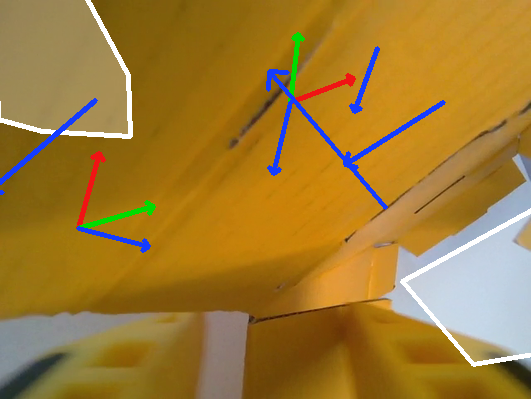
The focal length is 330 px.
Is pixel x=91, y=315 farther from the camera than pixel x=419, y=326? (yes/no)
yes

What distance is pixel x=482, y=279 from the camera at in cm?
32.4

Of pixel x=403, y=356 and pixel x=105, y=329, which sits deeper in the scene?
pixel x=105, y=329

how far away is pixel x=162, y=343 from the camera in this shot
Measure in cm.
6.9

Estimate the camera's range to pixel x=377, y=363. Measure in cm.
6.7

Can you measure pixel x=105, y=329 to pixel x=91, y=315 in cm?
0.8

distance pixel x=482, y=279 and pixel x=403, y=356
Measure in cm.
32.8

